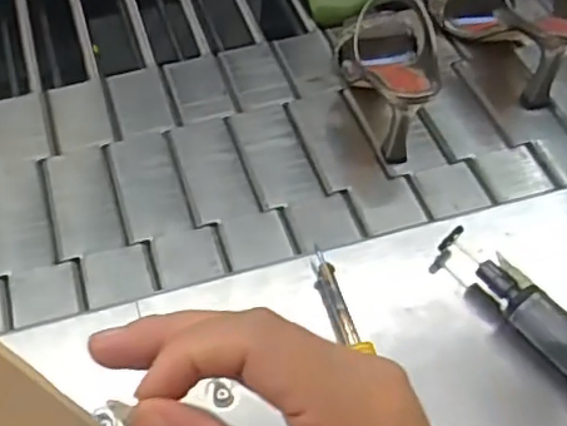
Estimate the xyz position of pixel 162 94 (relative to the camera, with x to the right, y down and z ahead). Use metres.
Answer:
(-0.131, -0.128, 0.755)

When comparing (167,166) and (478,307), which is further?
(167,166)

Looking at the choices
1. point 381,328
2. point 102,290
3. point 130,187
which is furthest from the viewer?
point 130,187

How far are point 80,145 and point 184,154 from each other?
0.356ft

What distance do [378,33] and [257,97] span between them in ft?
0.470

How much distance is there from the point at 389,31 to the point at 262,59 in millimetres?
142

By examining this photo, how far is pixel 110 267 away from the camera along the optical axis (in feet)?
2.029

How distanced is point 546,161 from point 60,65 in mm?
747

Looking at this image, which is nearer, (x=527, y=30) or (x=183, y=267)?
(x=183, y=267)

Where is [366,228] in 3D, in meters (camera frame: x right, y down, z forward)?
(0.074, 0.014, 0.661)

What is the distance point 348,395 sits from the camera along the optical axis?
19.6 cm

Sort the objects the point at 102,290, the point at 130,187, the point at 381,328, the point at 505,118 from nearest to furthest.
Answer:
the point at 381,328 < the point at 102,290 < the point at 130,187 < the point at 505,118

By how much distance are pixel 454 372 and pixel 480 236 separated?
0.415ft

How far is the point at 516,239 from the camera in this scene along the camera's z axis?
0.608 metres

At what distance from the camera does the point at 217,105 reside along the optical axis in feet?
2.464

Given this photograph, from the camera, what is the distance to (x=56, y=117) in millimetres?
731

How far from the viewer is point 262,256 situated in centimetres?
63.3

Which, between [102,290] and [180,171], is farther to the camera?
[180,171]

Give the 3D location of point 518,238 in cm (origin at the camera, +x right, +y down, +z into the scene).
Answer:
(19.2, 2.1, 61.0)

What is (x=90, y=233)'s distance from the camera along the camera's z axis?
0.636m

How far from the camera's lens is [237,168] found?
69.6 cm

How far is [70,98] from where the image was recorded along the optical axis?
2.449 ft
